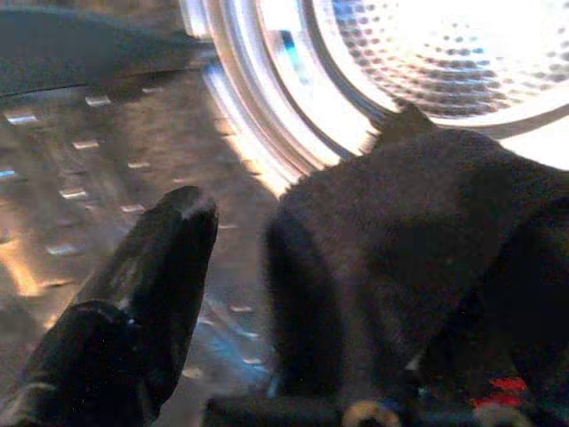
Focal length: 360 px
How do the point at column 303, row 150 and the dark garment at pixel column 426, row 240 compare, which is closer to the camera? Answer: the dark garment at pixel column 426, row 240
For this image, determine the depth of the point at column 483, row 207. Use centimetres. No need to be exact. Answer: 8 centimeters
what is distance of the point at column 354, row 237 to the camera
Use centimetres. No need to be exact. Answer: 9 centimeters
